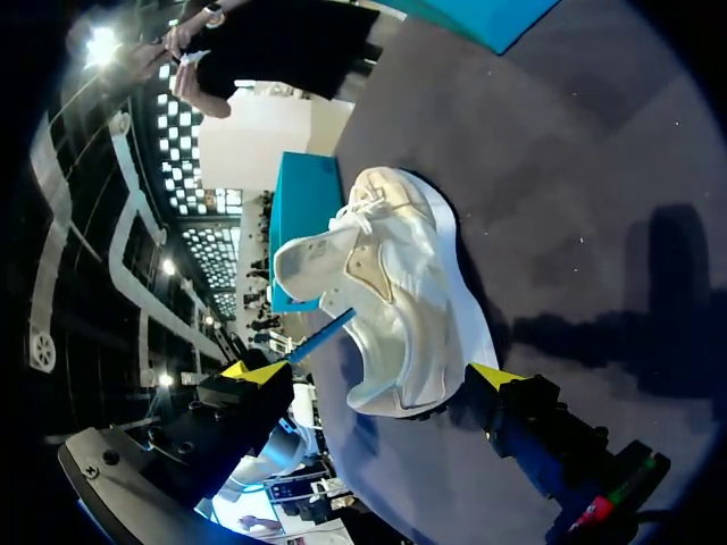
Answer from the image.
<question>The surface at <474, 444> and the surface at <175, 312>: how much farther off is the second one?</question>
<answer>Around 499.5 cm, I think.</answer>
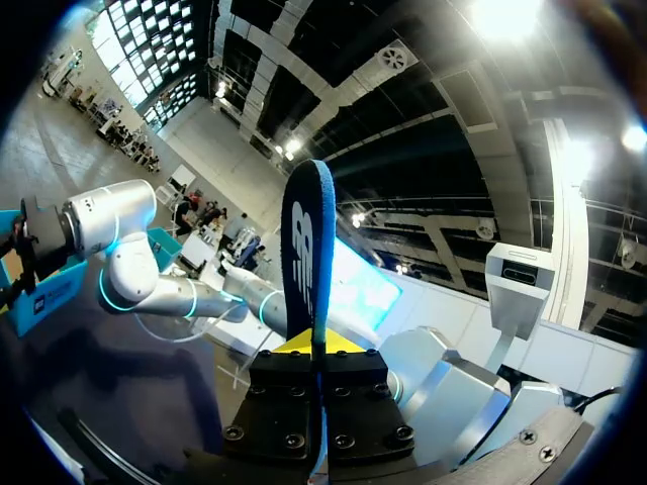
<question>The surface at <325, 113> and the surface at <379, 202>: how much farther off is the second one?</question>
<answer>Around 165.7 cm, I think.</answer>
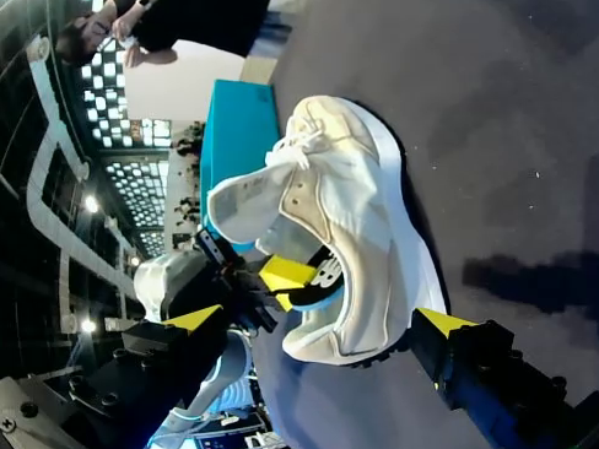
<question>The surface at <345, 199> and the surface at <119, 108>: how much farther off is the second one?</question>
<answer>Around 457.7 cm, I think.</answer>
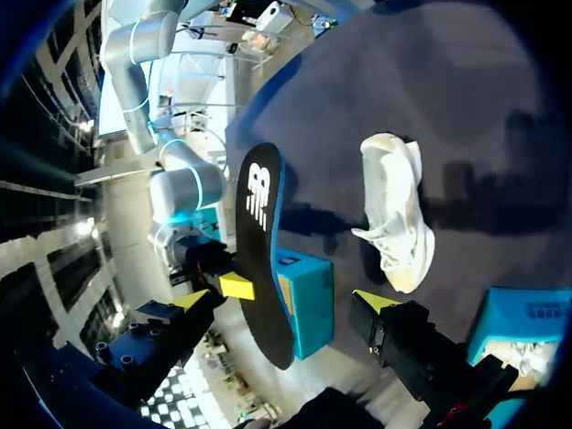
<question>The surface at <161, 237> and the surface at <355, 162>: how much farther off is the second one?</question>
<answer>Around 8.5 cm, I think.</answer>
